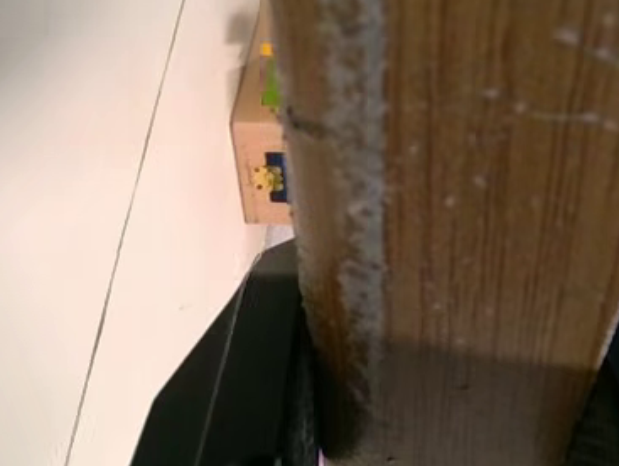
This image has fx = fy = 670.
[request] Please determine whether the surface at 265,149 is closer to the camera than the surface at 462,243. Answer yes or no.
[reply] no
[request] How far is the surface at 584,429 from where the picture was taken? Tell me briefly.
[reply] It's roughly 0.068m from the lens.
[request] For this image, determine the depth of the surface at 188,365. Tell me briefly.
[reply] Somewhere near 0.067m.
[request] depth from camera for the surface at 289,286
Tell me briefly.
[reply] That's 0.076m.
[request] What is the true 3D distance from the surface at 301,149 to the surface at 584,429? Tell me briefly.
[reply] Just about 0.042m.
